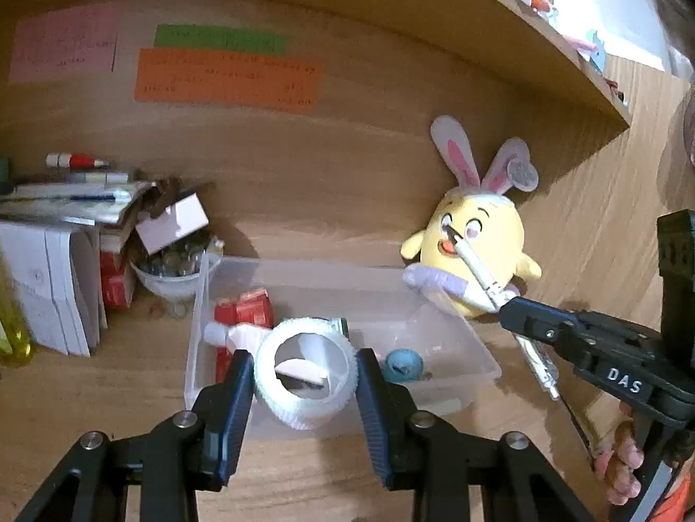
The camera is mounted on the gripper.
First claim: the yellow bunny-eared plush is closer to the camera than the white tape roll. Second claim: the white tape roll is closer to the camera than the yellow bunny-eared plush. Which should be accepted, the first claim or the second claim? the second claim
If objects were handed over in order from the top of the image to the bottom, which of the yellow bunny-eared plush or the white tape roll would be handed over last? the white tape roll
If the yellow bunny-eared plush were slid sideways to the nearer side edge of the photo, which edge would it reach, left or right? right
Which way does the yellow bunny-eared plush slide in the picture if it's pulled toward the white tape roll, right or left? left
